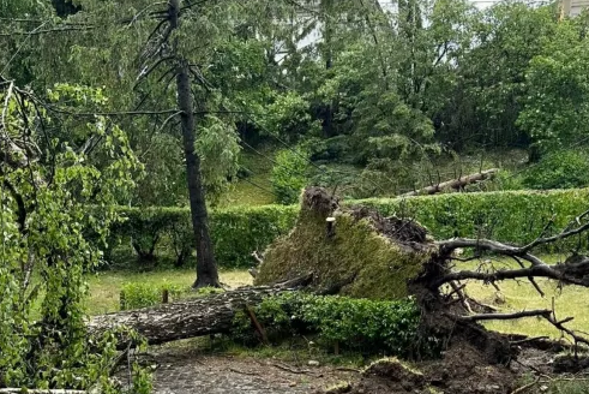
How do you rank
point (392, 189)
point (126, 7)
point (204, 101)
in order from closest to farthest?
point (126, 7) → point (204, 101) → point (392, 189)

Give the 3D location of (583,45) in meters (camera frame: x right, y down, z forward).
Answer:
(10.96, -5.75, 25.52)

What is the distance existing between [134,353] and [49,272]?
6.28ft

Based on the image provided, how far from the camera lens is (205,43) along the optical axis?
13.3m

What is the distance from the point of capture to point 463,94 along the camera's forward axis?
30.2 meters

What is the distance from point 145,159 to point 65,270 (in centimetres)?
931

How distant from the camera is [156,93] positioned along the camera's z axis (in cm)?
1447

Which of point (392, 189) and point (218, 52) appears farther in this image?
point (218, 52)

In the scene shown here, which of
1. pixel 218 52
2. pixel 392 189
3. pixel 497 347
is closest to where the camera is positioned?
pixel 497 347

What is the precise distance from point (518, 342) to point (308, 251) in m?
3.54

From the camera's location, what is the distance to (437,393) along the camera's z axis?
24.3ft

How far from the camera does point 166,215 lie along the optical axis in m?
18.1

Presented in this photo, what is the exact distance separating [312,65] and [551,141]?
11.0m

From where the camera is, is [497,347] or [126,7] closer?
[497,347]

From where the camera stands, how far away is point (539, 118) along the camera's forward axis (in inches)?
1024

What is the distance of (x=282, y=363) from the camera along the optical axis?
9080mm

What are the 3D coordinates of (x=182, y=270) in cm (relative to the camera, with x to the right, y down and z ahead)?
(-292, 193, 1795)

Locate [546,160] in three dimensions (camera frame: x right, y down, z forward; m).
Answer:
(9.51, -1.38, 25.51)

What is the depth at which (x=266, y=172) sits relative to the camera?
30.6 metres

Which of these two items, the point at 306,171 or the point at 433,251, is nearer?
the point at 433,251

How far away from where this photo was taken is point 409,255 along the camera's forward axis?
923 centimetres

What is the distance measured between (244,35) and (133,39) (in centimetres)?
1289

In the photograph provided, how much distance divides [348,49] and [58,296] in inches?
1021
